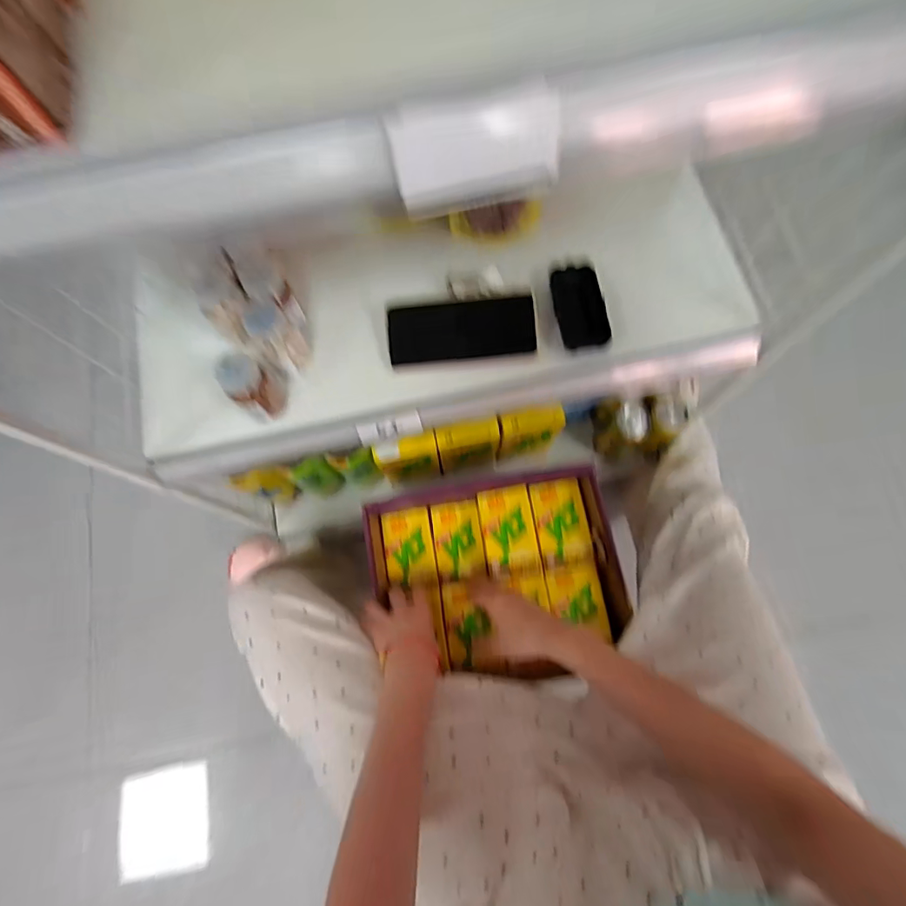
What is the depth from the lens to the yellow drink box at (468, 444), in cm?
79.6
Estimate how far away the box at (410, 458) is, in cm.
78.7
